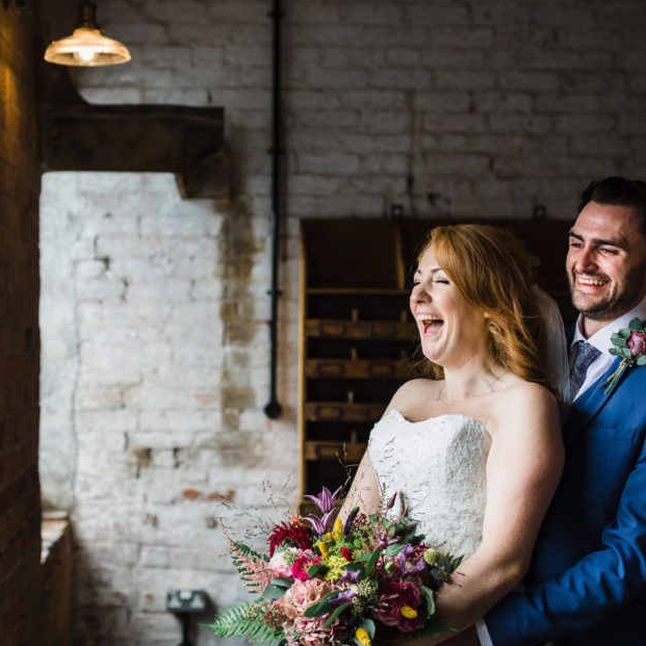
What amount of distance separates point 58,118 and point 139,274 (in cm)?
93

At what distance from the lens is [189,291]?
4.34m

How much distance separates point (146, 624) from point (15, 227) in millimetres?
2047

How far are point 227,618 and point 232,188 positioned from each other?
263cm

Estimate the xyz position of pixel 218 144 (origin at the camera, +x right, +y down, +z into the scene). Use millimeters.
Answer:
(-395, -680, 3788)

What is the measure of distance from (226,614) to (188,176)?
7.55ft

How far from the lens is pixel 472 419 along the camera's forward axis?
226 cm

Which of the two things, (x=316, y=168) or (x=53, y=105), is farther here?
(x=316, y=168)

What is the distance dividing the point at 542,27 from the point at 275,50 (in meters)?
1.17

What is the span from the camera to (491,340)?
2378mm

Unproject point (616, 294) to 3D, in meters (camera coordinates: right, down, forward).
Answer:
(0.69, -0.07, 2.39)

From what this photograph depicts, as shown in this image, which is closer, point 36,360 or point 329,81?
point 36,360

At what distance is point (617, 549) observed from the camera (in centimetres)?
215

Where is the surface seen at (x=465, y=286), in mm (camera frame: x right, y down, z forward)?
(325, -84, 2319)

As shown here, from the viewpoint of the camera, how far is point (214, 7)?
4.34 m

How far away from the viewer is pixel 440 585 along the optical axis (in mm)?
2029

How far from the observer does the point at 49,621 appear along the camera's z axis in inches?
149

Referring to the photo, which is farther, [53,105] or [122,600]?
[122,600]

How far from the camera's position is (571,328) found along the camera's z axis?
2.66 meters

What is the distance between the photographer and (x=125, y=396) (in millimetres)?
4331

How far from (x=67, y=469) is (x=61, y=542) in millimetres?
367
